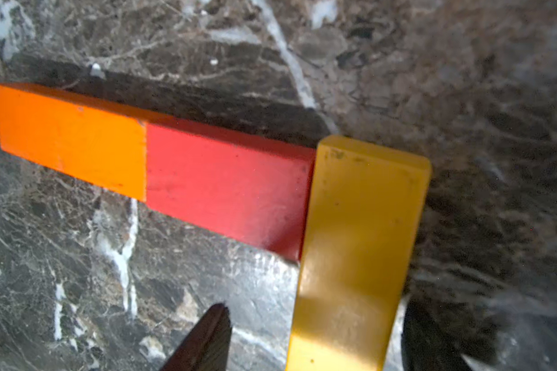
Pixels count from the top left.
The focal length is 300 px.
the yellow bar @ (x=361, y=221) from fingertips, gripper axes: 1cm right; 3cm up; 0cm forward.
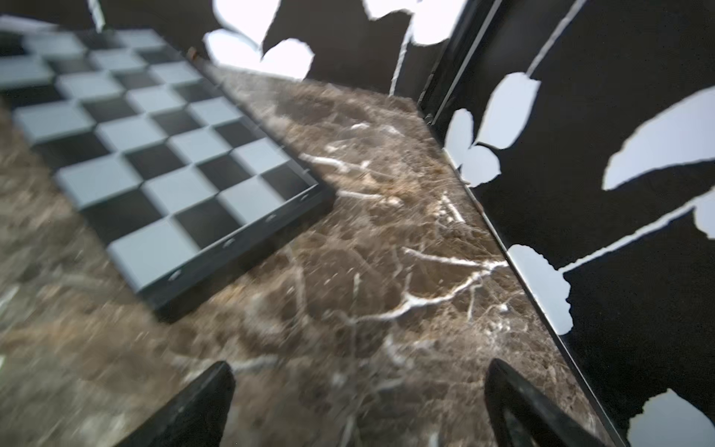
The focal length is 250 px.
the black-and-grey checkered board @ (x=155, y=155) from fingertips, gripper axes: 14cm left; 5cm up; 11cm forward.
